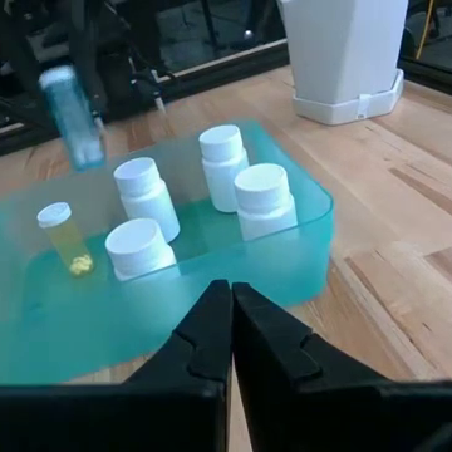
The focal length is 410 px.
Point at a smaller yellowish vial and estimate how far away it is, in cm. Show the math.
Position in the image: (62, 239)
Edge pixels: (49, 205), (80, 275)
Size in the image = √((80 − 49)² + (275 − 205)²) = 77 px
Physical size ≈ 6.8 cm
Distance from the camera = focal length × physical size / size in the image = 410 × 6.8 / 77 = 36.2 cm
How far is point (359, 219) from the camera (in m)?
0.332
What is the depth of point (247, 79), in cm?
72.0
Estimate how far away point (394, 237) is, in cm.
30.4
